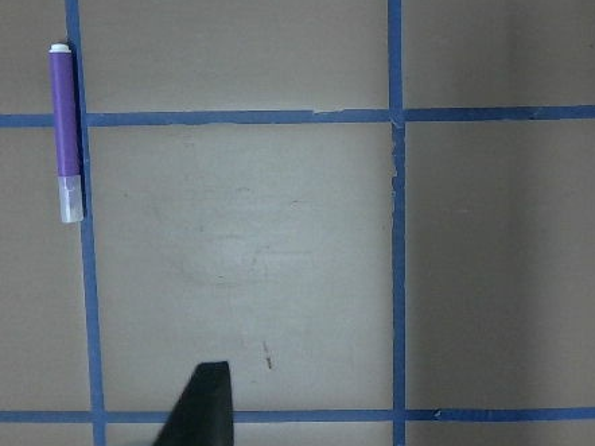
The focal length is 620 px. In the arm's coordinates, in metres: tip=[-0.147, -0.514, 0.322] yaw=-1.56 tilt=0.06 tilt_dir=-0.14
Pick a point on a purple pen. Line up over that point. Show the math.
Purple pen: at (59, 54)
Where the gripper would land: (385, 199)
Offset right in the picture ≈ -0.241 m
Offset up in the picture ≈ 0.115 m
Picture right, in the arm's axes = (cos(yaw), sin(yaw)) = (cos(-1.56), sin(-1.56)) = (0.011, -1.000)
Picture up, in the arm's axes = (-sin(yaw), cos(yaw)) = (1.000, 0.011)
Move = offset right · picture right + offset up · picture up = -0.241 · (0.011, -1.000) + 0.115 · (1.000, 0.011) = (0.112, 0.242) m
Target = tip + move = (-0.147, -0.514) + (0.112, 0.242) = (-0.035, -0.272) m
Length of the move = √(0.112² + 0.242²) = 0.267 m
Lined up before moving (within 0.02 m)? 0.267 ≥ 0.02, so no
